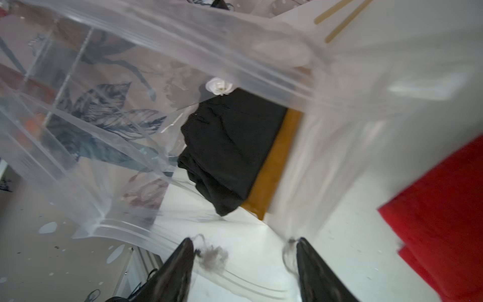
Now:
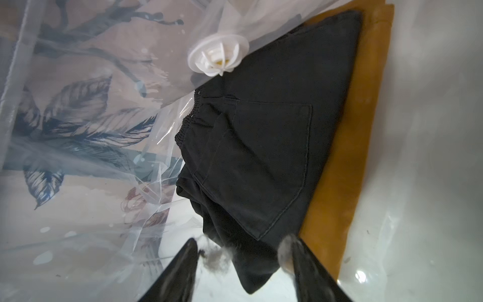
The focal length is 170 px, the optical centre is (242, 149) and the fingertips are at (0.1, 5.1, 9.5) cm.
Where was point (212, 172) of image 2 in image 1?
[206, 152]
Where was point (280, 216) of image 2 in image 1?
[244, 177]
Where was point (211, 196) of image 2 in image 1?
[203, 167]
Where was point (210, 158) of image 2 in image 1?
[205, 144]
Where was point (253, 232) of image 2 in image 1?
[227, 186]
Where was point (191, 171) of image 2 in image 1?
[190, 152]
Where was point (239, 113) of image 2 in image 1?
[228, 117]
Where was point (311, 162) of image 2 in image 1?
[263, 149]
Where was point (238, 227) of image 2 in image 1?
[219, 184]
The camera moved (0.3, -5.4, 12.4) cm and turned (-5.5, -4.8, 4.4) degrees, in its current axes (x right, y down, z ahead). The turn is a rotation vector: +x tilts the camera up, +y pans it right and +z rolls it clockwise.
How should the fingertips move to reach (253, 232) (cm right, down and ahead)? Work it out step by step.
Same point in image 1: (227, 186)
Lens distortion: small
With the camera's turn undone = (227, 186) rotated by (5.5, 4.8, -4.4) degrees = (244, 170)
Disparity in y = 170 - 232 = -62 px
Pixels from centre = 170 - 149 = 21 px
Depth = (focal length * move down - pixels from centre * move ahead) / disparity = (170 * (-5.4) - 21 * 12.4) / (-62) = (-918 - 260.4) / (-62) = -1178.4 / (-62) = 19.0 cm
Right of the camera ~ 1.2 cm
Down from the camera ~ 8.7 cm
From the fingertips = (right, down, depth) - fingertips = (1.2, 8.7, 19.0) - (0.1, 5.1, 9.5) = (1.1, 3.6, 9.5) cm
If I closed now, would that point be between the fingertips? no
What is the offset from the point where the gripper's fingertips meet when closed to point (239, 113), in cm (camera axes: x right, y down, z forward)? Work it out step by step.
Same point in image 1: (228, 117)
Lens distortion: small, but non-square pixels can throw off triangulation
Depth by eye ~ 23.8 cm
Right of the camera ~ -0.4 cm
Down from the camera ~ -4.6 cm
From the fingertips = (right, down, depth) - fingertips = (-0.4, -4.6, 23.8) - (0.1, 5.1, 9.5) = (-0.5, -9.7, 14.3) cm
If I closed now, would that point be between the fingertips? no
